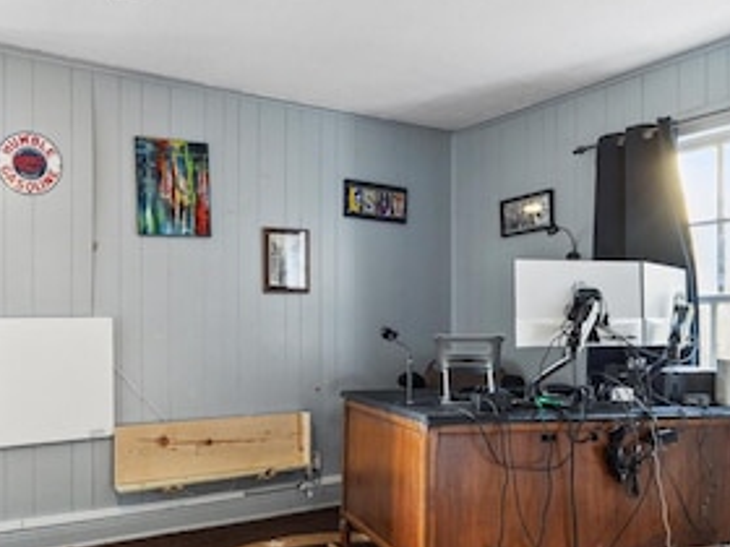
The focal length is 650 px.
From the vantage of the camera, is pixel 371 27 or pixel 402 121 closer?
pixel 371 27

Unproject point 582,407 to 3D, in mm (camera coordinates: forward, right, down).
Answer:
(2701, 831, 546)

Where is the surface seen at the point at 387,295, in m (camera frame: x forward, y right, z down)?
(4.47, 0.11, 0.17)

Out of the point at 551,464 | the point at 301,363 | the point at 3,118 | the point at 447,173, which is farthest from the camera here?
the point at 447,173

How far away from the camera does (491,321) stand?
14.8ft

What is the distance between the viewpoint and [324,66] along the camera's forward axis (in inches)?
141

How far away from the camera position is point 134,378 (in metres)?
3.38

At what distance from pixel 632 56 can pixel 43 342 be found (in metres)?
3.32

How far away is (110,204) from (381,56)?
5.27 feet

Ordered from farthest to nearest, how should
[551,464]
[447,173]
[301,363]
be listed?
[447,173]
[301,363]
[551,464]

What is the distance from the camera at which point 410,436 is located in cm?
247

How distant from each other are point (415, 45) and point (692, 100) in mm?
1400

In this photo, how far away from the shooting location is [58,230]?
3.20 meters

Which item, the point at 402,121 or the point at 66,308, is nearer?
the point at 66,308

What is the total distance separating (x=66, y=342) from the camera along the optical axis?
10.3 feet

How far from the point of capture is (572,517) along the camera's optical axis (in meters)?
2.57

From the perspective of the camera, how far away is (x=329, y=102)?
4.16 m

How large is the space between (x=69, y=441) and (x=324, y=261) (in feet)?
6.19

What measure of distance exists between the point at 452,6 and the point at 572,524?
7.18 ft

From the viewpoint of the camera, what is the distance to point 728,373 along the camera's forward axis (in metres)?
3.05

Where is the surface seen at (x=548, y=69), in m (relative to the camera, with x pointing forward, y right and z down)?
(3.78, 0.93, -1.06)

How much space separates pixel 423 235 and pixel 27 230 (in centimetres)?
261
